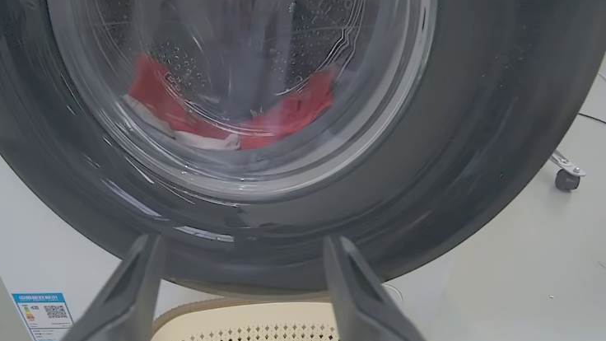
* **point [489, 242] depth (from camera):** 90 cm
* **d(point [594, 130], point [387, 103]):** 135 cm
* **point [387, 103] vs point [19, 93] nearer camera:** point [19, 93]
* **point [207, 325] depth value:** 45 cm
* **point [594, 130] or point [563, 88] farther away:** point [594, 130]
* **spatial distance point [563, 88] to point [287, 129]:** 23 cm
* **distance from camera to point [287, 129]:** 42 cm
